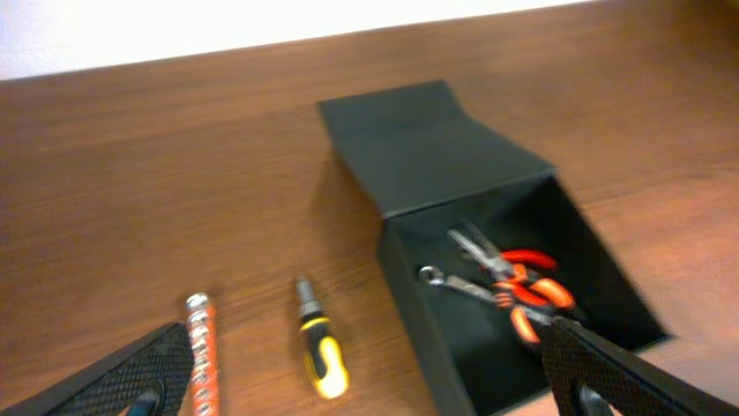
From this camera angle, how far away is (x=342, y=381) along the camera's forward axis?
1.070 ft

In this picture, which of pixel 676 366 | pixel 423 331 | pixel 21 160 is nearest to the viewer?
pixel 423 331

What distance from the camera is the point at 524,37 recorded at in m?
0.67

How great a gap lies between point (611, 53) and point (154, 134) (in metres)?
0.76

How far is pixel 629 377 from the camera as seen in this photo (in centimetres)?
6.6

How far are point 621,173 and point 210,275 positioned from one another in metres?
0.54

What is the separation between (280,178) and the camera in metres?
0.46

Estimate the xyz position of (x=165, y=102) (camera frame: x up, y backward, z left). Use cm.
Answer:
(14.7, -51.3, 28.3)

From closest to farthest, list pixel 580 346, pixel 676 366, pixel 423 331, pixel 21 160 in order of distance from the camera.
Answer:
pixel 580 346
pixel 423 331
pixel 676 366
pixel 21 160

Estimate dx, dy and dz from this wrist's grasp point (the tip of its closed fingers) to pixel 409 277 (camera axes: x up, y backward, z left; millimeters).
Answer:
(-27, -235, -34)

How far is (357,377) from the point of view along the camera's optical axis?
0.35 metres

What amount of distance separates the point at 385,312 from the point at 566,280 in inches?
8.09

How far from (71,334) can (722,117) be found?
922 millimetres

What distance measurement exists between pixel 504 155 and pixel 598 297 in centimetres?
18.0

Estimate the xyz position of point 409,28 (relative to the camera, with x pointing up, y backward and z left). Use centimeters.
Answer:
(31.4, -65.0, -6.6)

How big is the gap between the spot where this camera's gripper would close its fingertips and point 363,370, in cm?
28.7

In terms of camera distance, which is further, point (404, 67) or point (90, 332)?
point (404, 67)

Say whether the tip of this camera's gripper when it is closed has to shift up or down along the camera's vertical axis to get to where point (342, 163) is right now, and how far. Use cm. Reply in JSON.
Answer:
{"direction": "up", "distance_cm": 9.2}

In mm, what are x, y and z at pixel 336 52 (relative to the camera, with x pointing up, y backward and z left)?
(250, -599, 56)

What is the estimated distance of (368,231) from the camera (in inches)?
17.13

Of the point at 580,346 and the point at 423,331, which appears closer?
the point at 580,346

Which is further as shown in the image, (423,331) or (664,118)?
(664,118)

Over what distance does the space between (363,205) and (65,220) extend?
0.33 metres

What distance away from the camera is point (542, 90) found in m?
0.59

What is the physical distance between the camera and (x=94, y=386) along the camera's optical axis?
6.4 cm

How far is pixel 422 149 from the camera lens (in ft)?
1.53

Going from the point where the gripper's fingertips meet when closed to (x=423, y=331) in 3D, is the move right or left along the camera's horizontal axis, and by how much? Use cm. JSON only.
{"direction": "right", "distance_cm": 4.7}
